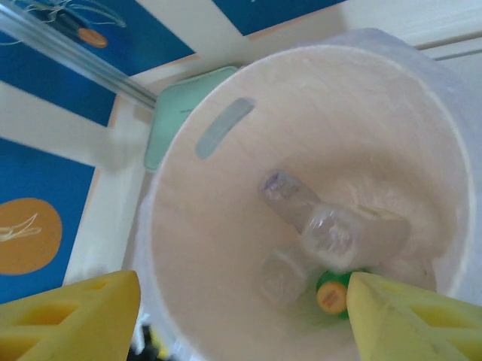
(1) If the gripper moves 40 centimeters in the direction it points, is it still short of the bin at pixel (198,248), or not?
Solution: No
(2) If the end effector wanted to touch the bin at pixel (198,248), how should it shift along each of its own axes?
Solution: 4.8 centimeters left, 14.1 centimeters down, 18.8 centimeters forward
